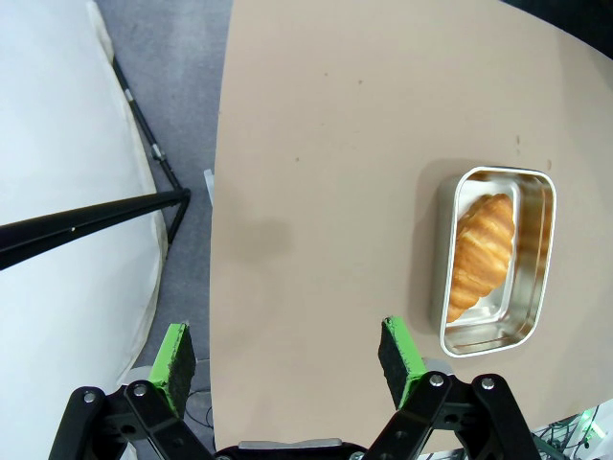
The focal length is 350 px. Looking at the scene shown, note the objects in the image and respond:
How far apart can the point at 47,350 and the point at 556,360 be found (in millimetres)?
909

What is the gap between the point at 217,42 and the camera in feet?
3.588

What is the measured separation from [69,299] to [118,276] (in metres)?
0.218

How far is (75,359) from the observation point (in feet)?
2.177

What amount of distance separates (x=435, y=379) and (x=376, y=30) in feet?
1.051

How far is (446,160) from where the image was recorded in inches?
12.79

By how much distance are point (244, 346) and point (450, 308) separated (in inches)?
8.59

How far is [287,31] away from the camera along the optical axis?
29.3 centimetres

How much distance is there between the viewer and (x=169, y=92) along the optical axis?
112.2 cm

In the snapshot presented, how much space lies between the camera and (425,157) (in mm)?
323

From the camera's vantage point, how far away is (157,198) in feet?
2.594

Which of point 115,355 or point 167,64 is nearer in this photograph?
point 115,355

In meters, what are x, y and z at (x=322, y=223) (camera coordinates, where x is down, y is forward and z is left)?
(-0.013, 0.331, -0.022)

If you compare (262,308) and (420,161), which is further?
(262,308)

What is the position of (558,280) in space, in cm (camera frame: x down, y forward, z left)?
(5.6, 36.2, -33.7)

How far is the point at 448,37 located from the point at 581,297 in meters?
0.387

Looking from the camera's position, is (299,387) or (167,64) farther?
(167,64)

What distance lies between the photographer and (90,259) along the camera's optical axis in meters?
0.713

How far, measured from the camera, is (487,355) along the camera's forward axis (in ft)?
1.231

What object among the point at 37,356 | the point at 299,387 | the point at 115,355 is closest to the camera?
the point at 299,387

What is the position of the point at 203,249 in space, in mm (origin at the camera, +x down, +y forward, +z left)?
(45, 1241, 350)

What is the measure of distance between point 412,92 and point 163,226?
1.033 metres

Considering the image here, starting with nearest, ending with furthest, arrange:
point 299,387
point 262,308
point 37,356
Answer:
point 262,308 → point 299,387 → point 37,356
